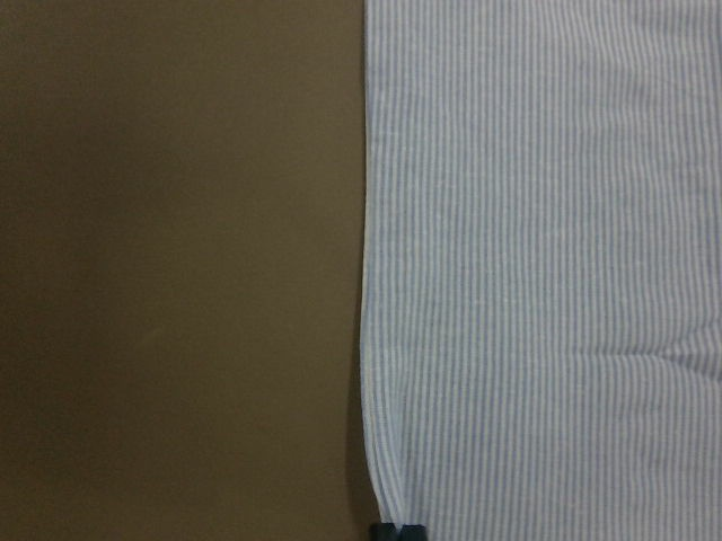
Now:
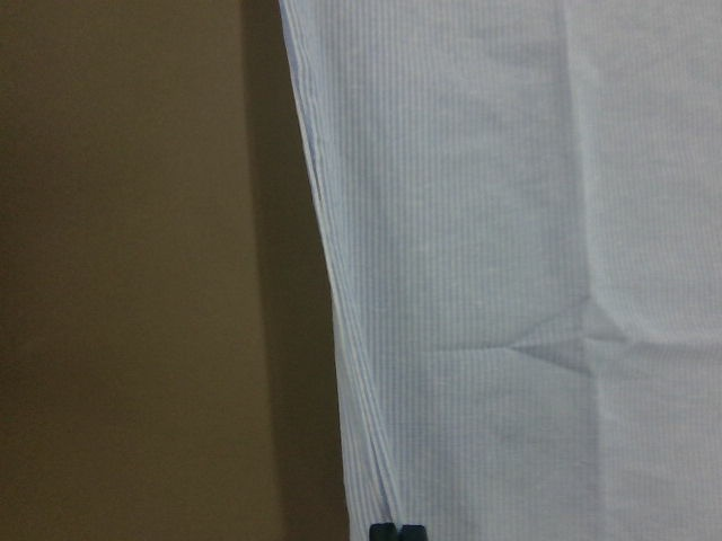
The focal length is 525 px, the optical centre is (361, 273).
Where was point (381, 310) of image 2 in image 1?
[510, 302]
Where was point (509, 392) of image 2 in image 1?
[659, 408]
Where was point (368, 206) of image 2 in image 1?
[496, 183]
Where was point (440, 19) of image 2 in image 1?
out of view
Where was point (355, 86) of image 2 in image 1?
[484, 48]
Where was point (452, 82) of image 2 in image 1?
[594, 49]
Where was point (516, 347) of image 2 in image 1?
[667, 355]
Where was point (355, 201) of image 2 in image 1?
[482, 176]
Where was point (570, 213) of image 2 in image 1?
out of view
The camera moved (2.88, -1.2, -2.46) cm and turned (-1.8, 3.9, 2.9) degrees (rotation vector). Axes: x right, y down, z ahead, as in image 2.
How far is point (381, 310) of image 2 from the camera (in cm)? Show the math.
Same point in image 1: (510, 302)
Lens distortion: small
Corrected for the turn = (510, 302) rotated by (1.8, -3.9, -2.9) degrees = (473, 279)
Disparity in x = 473 - 381 = 92 px
Pixels from centre = 473 - 361 = 112 px
Depth = (focal length * move right - pixels from centre * move ahead) / disparity = (525 * 2.88 - 112 * (-2.46)) / 92 = (1512 - (-275.52)) / 92 = 1787.52 / 92 = 19.4 cm
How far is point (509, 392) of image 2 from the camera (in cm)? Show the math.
Same point in image 1: (659, 408)
Lens distortion: small
Corrected for the turn = (659, 408) rotated by (1.8, -3.9, -2.9) degrees = (617, 372)
Disparity in x = 617 - 509 = 108 px
Pixels from centre = 617 - 361 = 256 px
Depth = (focal length * move right - pixels from centre * move ahead) / disparity = (525 * 2.88 - 256 * (-2.46)) / 108 = (1512 - (-629.76)) / 108 = 2141.76 / 108 = 19.8 cm
